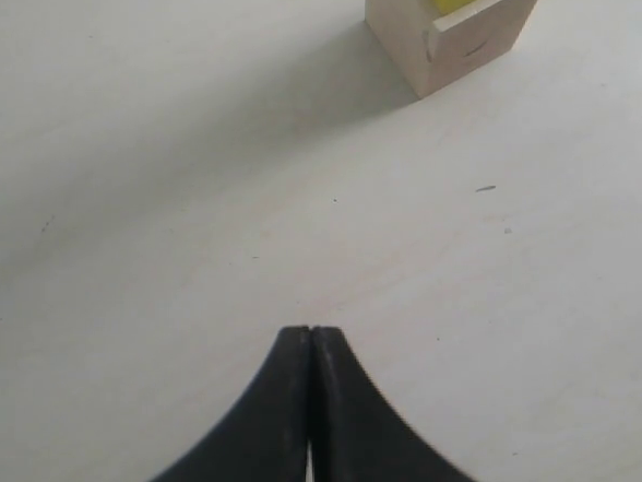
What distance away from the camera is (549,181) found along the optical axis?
369mm

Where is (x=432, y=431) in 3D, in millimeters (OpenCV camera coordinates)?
(67, 115, 332)

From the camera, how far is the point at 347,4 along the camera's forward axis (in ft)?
1.343

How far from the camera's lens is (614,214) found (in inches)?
14.23

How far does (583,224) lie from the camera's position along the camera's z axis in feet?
1.183

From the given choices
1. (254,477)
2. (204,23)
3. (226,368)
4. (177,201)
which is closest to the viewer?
(254,477)

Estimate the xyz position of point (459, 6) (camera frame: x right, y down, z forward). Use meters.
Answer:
(0.080, -0.136, 0.312)

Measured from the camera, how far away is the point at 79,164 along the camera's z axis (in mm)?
385

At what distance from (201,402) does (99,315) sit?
3.54 inches

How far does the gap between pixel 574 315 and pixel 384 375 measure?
0.412 feet

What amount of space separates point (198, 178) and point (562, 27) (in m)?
0.288

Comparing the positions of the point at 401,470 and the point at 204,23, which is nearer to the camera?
the point at 401,470

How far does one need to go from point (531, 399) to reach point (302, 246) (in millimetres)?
170

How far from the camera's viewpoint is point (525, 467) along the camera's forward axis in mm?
326

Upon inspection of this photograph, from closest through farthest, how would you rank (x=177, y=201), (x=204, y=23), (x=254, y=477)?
(x=254, y=477)
(x=177, y=201)
(x=204, y=23)

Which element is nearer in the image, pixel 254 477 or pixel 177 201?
pixel 254 477

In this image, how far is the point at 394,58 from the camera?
39.1 centimetres

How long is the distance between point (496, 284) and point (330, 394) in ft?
0.941

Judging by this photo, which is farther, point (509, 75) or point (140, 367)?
point (509, 75)

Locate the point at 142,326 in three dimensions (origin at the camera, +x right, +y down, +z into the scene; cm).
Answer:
(-11.7, 5.6, 35.5)

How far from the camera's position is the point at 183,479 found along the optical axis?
6.4 centimetres

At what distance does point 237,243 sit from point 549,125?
23.2 centimetres

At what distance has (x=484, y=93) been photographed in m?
0.387
